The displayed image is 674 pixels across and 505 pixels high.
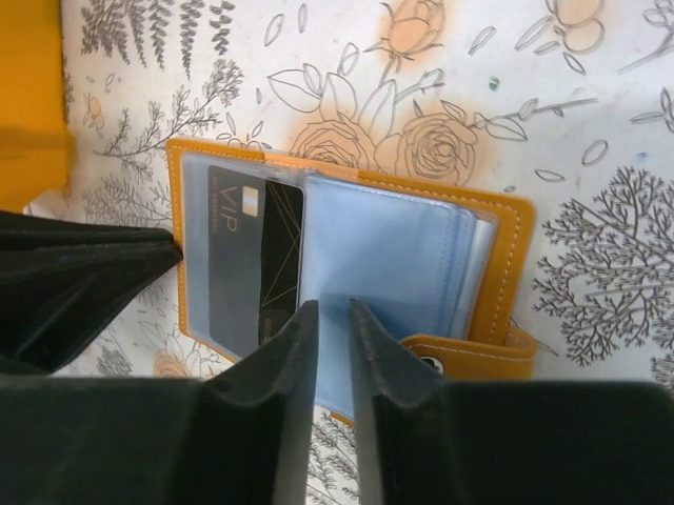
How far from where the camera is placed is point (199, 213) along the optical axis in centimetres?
19.0

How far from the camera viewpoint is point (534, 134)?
0.383 feet

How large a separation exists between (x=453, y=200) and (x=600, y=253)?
0.044 m

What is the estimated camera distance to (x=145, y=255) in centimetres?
19.2

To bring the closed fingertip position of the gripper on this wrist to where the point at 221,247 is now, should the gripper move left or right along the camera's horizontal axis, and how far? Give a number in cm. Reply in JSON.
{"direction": "left", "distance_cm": 5.1}

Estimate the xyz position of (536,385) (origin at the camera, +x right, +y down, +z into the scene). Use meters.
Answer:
(0.017, 0.011, 0.034)

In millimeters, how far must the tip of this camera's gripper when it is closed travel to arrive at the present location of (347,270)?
15

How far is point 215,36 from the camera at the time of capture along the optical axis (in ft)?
0.551

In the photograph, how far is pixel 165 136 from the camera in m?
0.198

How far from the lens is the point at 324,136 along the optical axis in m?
0.153

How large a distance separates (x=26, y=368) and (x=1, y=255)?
0.053 metres

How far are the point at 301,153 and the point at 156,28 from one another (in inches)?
3.76

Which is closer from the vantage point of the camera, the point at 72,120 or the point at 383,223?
the point at 383,223

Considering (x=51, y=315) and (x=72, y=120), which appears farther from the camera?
(x=72, y=120)

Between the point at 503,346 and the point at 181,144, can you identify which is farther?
the point at 181,144

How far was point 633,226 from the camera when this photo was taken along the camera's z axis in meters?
0.110

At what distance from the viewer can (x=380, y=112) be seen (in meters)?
0.139

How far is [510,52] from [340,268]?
8.5cm

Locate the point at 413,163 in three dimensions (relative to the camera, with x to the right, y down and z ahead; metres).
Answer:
(0.025, -0.031, 0.138)

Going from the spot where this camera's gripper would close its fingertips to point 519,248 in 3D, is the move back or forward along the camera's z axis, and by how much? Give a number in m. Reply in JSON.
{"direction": "back", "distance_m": 0.024}

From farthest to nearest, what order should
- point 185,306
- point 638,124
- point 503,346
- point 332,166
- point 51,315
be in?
point 185,306
point 51,315
point 332,166
point 503,346
point 638,124

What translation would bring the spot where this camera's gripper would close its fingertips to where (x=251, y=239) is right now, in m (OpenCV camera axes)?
(-0.035, -0.027, 0.024)

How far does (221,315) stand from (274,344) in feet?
0.344

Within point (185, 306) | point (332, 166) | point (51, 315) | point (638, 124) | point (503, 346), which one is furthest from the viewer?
point (185, 306)

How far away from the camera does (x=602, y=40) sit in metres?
0.104

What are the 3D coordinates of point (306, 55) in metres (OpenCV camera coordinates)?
(-0.011, -0.073, 0.148)

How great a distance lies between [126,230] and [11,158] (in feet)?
0.292
